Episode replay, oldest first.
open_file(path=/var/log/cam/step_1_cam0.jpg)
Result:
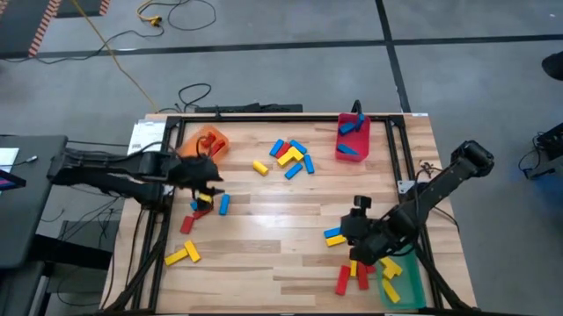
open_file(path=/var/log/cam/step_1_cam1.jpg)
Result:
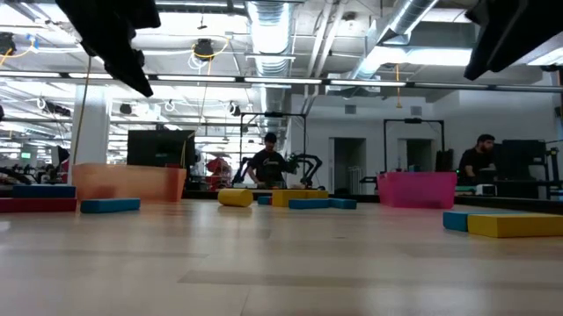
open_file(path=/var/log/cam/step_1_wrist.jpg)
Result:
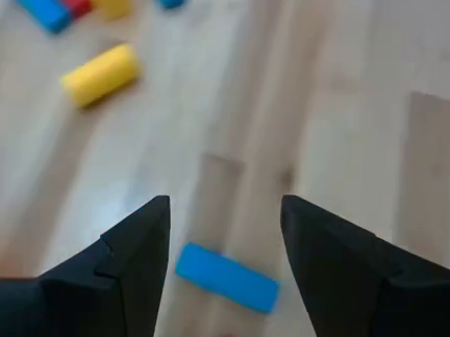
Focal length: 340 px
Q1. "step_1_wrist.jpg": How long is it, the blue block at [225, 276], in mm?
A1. 76 mm

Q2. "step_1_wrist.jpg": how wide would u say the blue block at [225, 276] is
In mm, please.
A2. 25 mm

